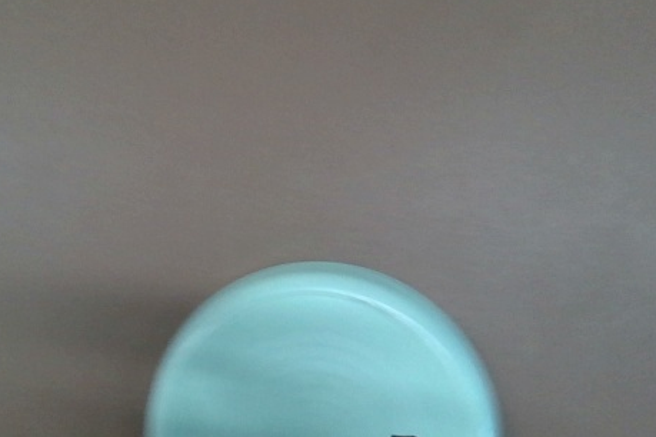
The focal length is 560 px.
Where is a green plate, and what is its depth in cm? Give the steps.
Location: (323, 413)
Edges: (146, 418), (499, 418)
Span in pixels = 499 − 146 = 353 px
Real span ≈ 18.0 cm
Depth = focal length × real span / span in pixels = 560 × 18.0 / 353 = 28.6 cm
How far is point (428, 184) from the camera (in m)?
0.29
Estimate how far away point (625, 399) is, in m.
0.26
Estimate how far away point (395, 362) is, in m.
0.27
